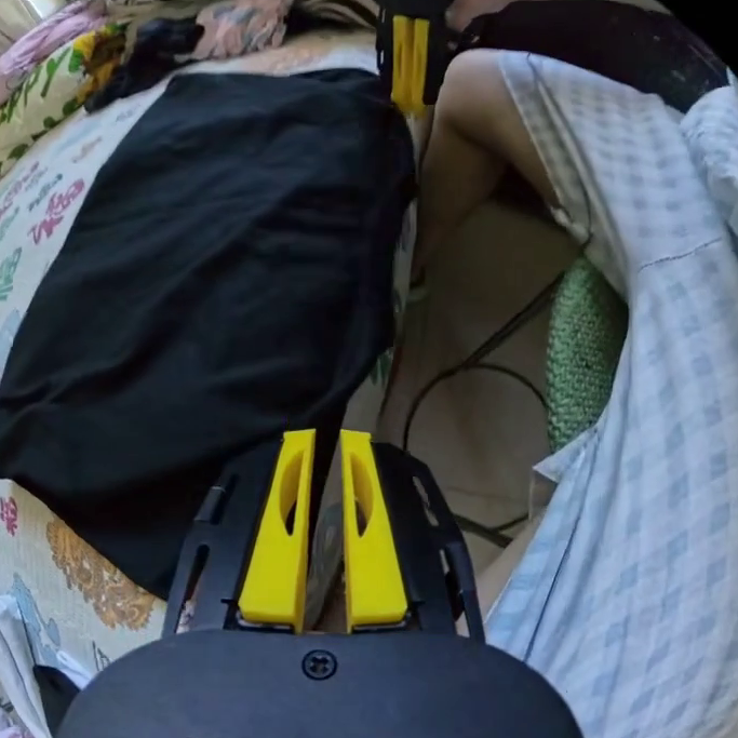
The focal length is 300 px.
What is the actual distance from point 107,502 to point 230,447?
13.1cm

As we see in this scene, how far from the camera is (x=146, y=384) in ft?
0.697

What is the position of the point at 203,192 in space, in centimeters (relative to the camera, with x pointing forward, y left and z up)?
(28.6, 17.6, 20.9)

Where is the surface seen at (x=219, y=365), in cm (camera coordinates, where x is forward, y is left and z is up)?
(22.6, 11.9, 0.6)

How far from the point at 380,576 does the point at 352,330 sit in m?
0.218

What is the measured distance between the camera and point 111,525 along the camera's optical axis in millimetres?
176

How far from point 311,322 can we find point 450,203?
1.729ft

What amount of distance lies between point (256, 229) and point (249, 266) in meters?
0.044

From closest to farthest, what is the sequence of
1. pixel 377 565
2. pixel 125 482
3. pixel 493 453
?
pixel 377 565
pixel 125 482
pixel 493 453

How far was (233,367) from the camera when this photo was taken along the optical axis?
22.7 centimetres

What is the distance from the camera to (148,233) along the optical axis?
27.0 cm

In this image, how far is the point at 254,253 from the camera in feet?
0.851

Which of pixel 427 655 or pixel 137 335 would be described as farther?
pixel 137 335

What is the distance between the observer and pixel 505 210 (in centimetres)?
107.6

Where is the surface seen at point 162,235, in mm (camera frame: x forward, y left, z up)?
(268, 214, 156)

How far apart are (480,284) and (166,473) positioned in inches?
39.55

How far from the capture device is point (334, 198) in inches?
11.52

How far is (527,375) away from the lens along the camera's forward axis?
856 millimetres

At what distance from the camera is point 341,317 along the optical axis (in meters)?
0.260

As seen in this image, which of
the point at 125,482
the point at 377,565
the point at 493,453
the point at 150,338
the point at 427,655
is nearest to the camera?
the point at 427,655

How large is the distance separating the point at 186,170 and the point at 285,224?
0.188 m

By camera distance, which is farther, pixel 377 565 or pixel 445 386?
pixel 445 386

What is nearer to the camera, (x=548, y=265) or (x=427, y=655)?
(x=427, y=655)
